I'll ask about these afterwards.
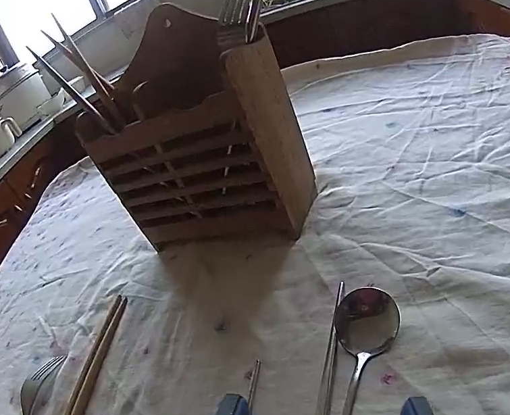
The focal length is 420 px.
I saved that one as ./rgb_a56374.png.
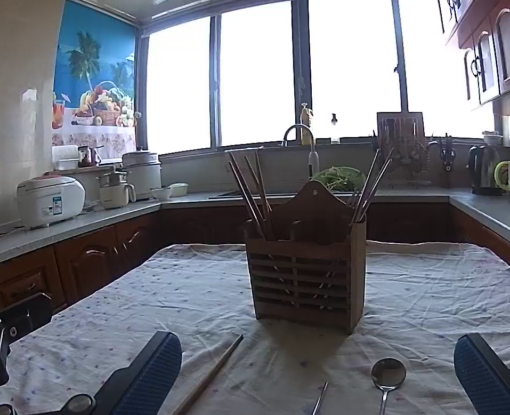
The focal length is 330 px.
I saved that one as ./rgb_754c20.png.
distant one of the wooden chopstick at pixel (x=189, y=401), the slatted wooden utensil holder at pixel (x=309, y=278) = The slatted wooden utensil holder.
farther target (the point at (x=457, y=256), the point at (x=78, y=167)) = The point at (x=78, y=167).
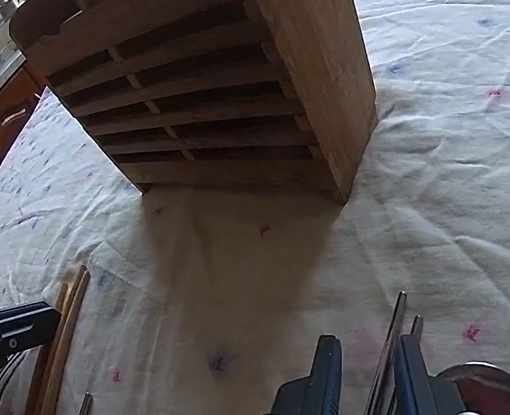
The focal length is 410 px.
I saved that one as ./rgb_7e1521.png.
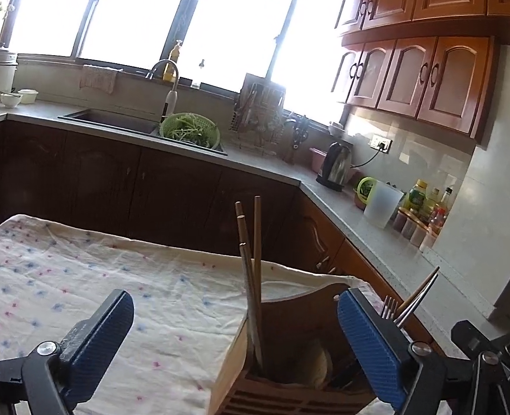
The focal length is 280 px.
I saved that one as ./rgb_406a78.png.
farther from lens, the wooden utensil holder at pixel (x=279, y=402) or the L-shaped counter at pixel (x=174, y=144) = The L-shaped counter.
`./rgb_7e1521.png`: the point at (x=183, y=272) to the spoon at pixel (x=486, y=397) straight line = 6 in.
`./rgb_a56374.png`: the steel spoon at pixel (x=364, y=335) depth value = 8 in.
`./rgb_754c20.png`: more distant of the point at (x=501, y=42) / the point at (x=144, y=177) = The point at (x=144, y=177).
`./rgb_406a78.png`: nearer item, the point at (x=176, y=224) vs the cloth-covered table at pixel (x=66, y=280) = The cloth-covered table at pixel (x=66, y=280).
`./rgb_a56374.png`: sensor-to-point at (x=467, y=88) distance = 15 in.
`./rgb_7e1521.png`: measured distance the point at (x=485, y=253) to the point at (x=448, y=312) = 1 in.
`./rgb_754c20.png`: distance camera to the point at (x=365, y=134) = 78 in.
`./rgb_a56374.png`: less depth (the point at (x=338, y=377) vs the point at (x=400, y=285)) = The point at (x=338, y=377).
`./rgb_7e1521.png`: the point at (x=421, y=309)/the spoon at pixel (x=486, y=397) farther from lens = The point at (x=421, y=309).
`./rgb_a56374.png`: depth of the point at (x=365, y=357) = 8 in.
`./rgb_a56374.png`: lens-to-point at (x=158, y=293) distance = 12 in.
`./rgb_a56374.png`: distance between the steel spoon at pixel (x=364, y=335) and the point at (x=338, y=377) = 1 in.
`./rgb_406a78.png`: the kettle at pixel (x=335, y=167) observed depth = 53 in.
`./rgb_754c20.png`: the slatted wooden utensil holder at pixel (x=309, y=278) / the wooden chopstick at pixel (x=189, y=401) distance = 8 in.
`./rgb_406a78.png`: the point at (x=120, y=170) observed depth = 42 in.
